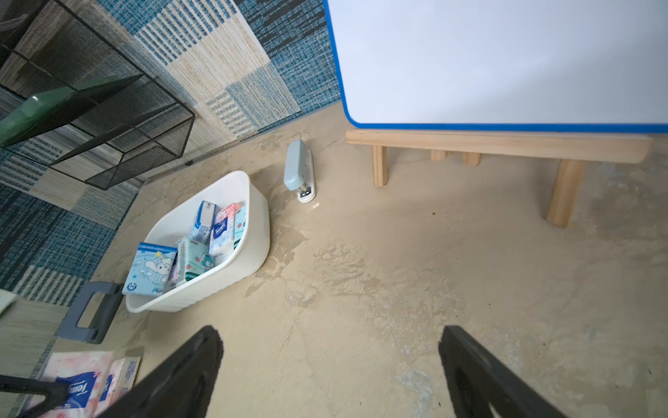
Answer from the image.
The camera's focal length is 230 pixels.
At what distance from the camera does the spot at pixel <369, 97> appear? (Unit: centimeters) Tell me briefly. From the lens, the spot at pixel <369, 97> is about 24.6 centimeters away.
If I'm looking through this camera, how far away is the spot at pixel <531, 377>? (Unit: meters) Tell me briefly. From the viewpoint of this photo, the spot at pixel <531, 377> is 0.178 meters away.
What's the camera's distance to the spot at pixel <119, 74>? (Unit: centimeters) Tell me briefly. From the lens, the spot at pixel <119, 74> is about 50.1 centimeters away.
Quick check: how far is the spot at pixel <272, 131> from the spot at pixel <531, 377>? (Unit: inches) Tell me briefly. The spot at pixel <272, 131> and the spot at pixel <531, 377> are 20.9 inches apart.
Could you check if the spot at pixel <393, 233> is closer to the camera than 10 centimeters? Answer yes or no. No
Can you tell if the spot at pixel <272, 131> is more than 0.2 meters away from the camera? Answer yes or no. Yes
